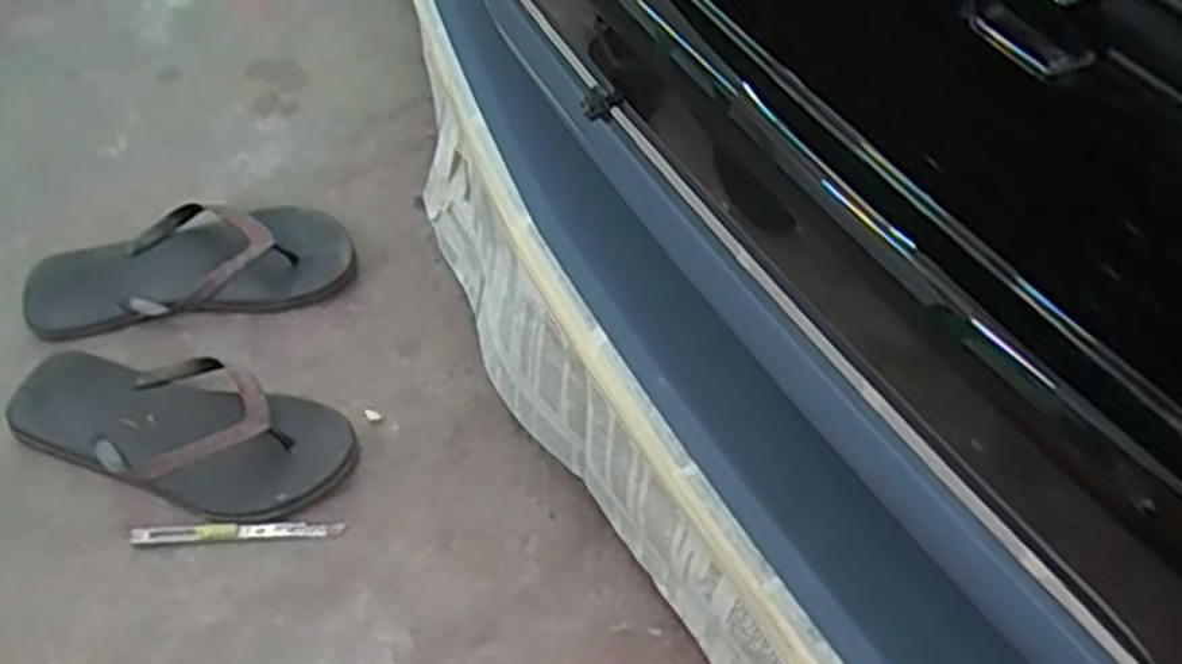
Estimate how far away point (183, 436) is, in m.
0.743
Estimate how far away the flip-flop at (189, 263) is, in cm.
85.6
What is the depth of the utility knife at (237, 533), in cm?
73.9
